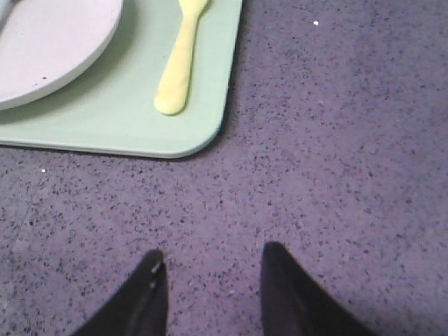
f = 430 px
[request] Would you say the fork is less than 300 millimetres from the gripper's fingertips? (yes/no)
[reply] Yes.
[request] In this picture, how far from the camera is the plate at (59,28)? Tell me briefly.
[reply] The depth at the plate at (59,28) is 366 millimetres.
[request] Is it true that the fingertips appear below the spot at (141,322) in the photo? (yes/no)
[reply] No.
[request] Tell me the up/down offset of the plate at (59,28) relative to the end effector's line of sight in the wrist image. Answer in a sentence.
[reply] The gripper's vertical error to the plate at (59,28), expressed in its own frame, is 47 millimetres up.
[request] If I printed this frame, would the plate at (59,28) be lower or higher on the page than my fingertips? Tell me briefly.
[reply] The plate at (59,28) is higher in the frame.
